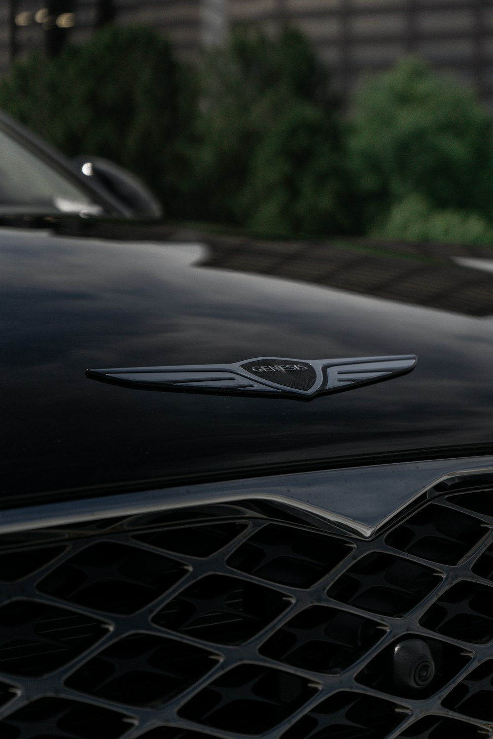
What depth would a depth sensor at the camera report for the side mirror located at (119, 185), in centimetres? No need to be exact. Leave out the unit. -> 271
